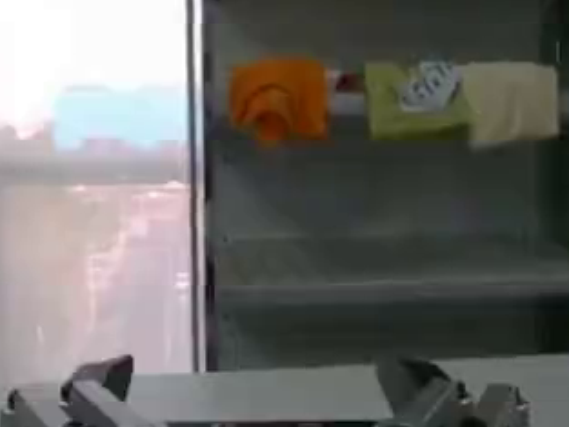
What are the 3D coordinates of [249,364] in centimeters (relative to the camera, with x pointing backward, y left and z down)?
(-154.9, 9.3, 39.0)

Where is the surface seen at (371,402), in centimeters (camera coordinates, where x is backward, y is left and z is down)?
(-55.6, -7.8, 17.2)

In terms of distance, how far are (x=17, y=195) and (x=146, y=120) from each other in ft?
1.40

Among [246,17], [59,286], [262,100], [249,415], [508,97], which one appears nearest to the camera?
[249,415]

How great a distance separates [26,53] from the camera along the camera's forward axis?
5.220 feet

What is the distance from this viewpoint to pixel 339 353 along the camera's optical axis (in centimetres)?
157.7

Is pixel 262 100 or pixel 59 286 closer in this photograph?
pixel 262 100

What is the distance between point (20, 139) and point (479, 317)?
133.2cm

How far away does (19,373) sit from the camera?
1.69 m

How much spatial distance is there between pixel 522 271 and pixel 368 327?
0.42 metres

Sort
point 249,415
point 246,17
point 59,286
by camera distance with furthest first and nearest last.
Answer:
point 59,286 > point 246,17 > point 249,415

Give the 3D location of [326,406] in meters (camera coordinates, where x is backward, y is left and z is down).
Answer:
(-0.546, -0.036, 0.174)

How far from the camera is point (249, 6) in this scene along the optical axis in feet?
4.88

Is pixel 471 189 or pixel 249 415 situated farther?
pixel 471 189

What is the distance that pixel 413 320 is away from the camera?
159.2cm

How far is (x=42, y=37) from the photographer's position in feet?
5.22

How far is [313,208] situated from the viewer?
1552mm

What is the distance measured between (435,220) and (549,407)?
1.08 m

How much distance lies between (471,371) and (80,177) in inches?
51.03

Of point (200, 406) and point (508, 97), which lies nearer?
point (200, 406)

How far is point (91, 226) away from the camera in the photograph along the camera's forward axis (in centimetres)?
166.7

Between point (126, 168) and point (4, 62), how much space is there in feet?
1.45

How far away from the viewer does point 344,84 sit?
120.5 cm
